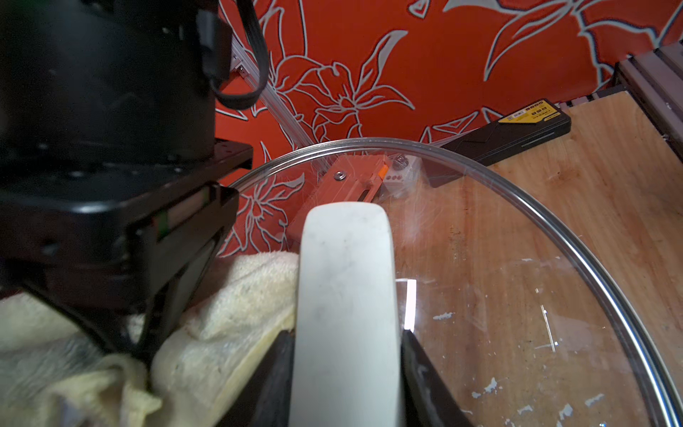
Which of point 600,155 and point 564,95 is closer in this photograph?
point 600,155

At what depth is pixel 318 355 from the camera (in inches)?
3.02

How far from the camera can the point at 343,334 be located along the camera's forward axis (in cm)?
8.0

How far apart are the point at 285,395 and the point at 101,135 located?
9.0 cm

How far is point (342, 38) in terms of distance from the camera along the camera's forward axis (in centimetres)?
54.2

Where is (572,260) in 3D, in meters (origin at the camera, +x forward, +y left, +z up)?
(0.130, -0.124, -0.028)

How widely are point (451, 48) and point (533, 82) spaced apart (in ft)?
0.629

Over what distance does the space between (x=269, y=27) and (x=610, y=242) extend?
0.724 m

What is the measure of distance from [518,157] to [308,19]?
514 mm

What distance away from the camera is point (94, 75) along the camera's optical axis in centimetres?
6.2

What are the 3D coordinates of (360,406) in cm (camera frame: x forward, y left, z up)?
(7.2, -0.4, -5.6)

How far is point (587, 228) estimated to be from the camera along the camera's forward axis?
321mm

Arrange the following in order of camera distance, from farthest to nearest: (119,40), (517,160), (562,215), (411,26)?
(411,26)
(517,160)
(562,215)
(119,40)

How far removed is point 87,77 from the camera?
2.44 inches

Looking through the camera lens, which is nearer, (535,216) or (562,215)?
(535,216)

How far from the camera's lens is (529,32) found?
0.451m

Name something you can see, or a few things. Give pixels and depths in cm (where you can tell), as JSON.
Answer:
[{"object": "pot lid", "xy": [518, 280]}, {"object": "handle", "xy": [345, 280], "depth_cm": 8.9}]

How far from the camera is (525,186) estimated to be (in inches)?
15.82
